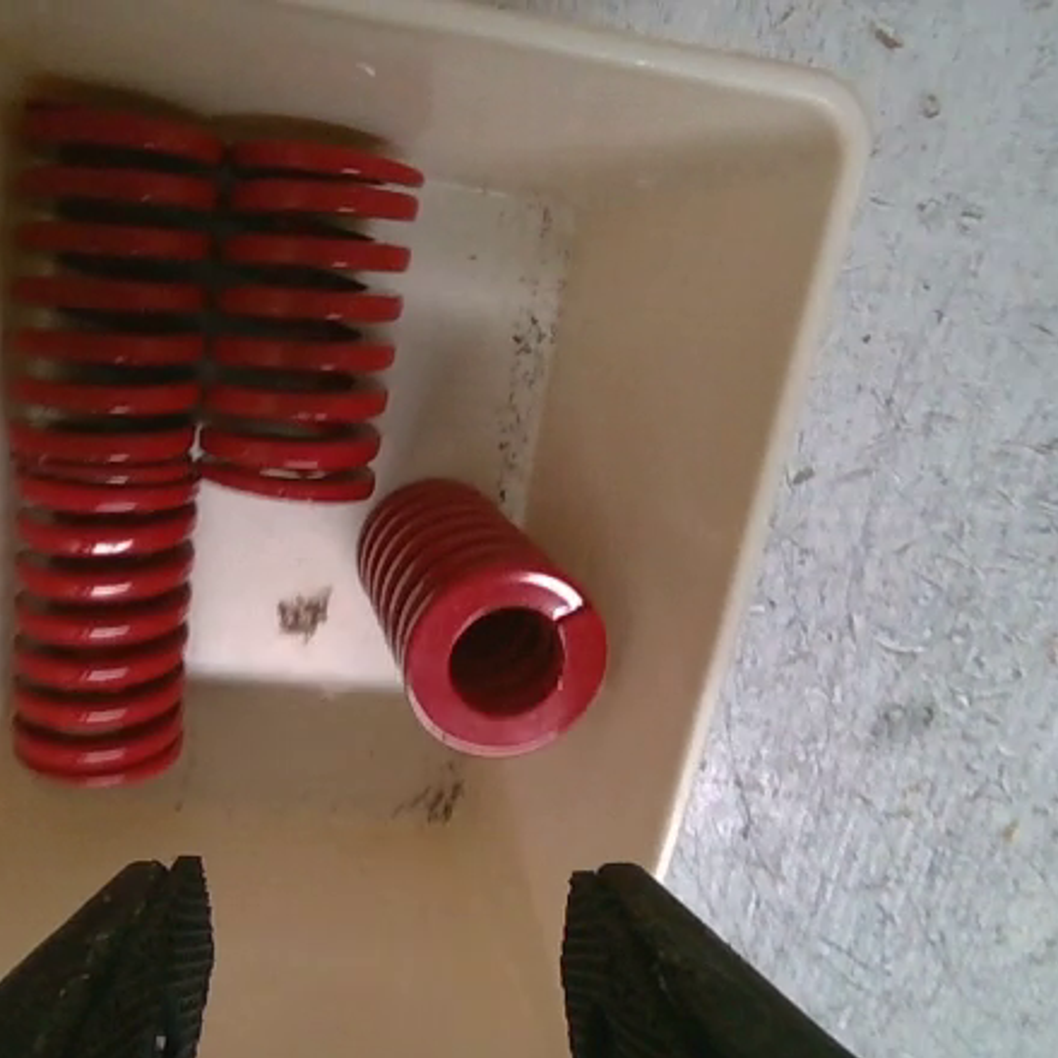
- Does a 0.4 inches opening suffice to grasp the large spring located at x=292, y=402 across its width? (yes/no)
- No
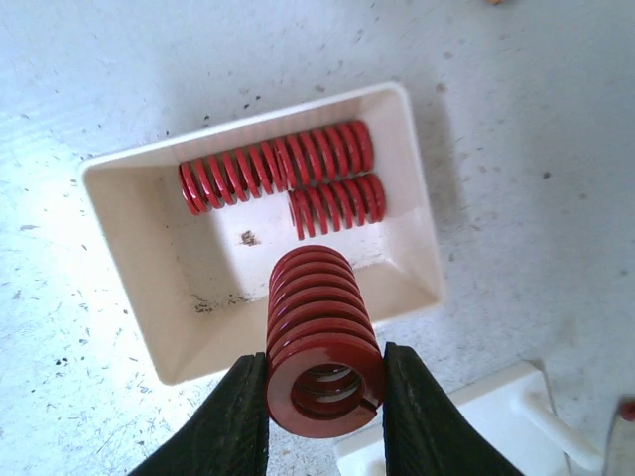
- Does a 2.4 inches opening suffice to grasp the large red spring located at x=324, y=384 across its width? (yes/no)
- Yes
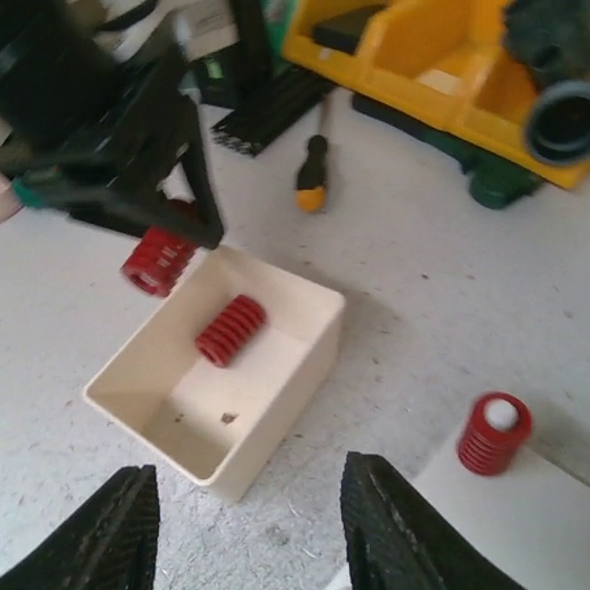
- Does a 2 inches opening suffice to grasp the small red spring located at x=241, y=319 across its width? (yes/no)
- Yes
